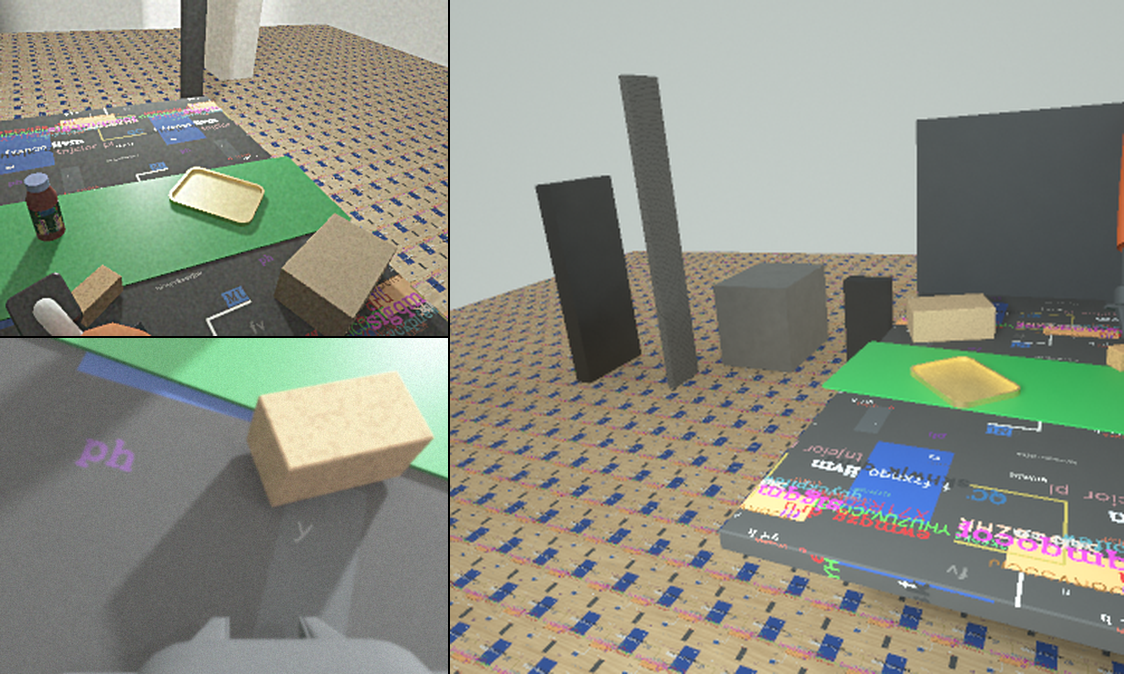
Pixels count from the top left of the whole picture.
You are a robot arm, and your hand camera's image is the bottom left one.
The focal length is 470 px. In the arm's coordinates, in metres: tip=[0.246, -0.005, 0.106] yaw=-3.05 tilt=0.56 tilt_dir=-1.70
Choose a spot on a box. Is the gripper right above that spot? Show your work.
Box: at (335, 436)
Going straight down, the gripper lands at: (254, 635)
Gap right in the image ≈ 0.027 m
Gap up in the image ≈ 0.069 m
Image right, in the arm's axes = (cos(yaw), sin(yaw)) = (cos(-3.05), sin(-3.05)) = (-0.996, -0.091)
Image up, in the arm's axes = (-sin(yaw), cos(yaw)) = (0.091, -0.996)
Move = gap right × image right + gap up × image up = 0.027 × (-0.996, -0.091) + 0.069 × (0.091, -0.996) = (-0.021, -0.071) m
Target = tip + move = (0.246, -0.005) + (-0.021, -0.071) = (0.225, -0.076) m
Distance to move = √((-0.021)² + (-0.071)²) = 0.074 m
Lined up (within 0.02 m)? 0.074 ≥ 0.02, so no
